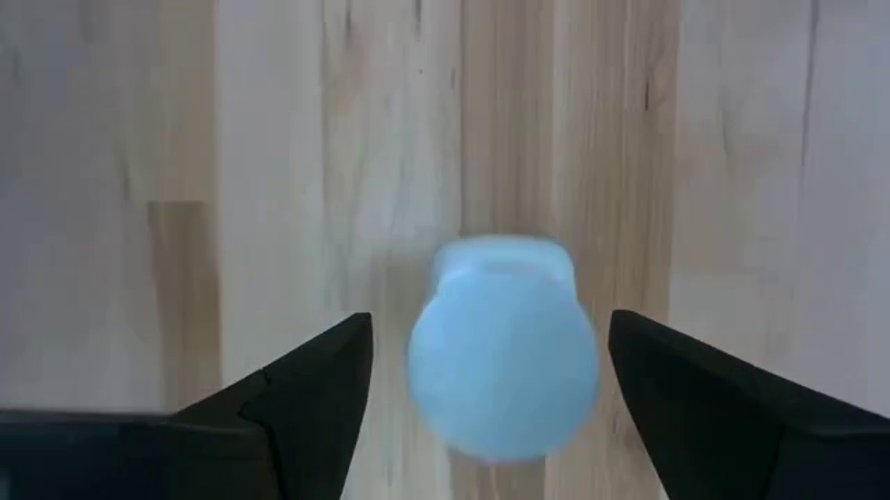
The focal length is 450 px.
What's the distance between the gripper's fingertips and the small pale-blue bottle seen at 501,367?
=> Something like 0.023 m.
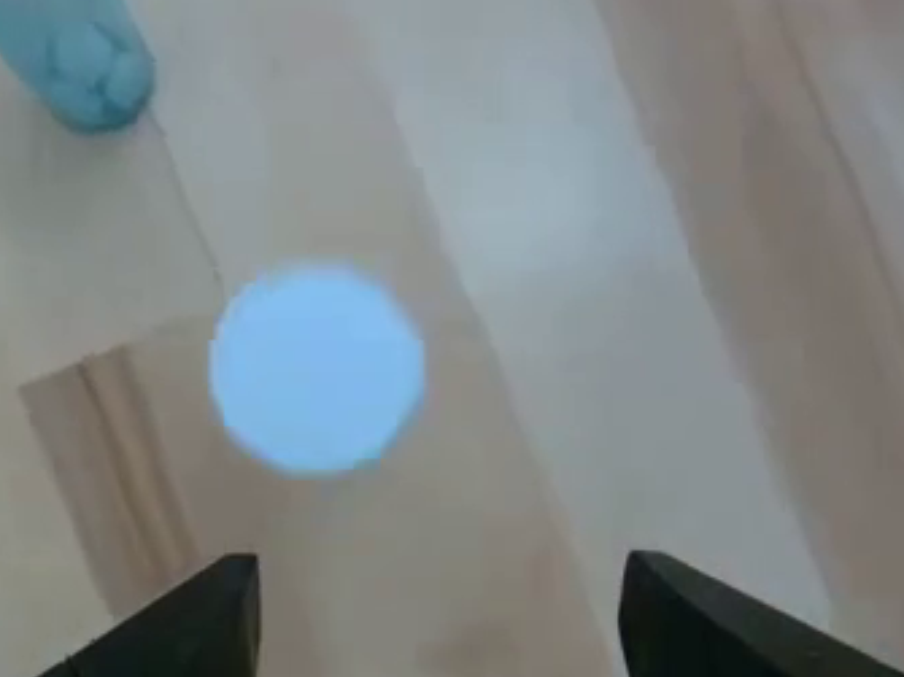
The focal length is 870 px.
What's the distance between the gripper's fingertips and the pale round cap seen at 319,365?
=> Something like 0.033 m.
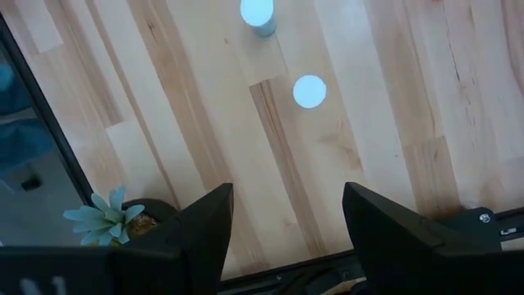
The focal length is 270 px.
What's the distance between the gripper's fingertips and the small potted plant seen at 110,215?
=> Something like 0.207 m.
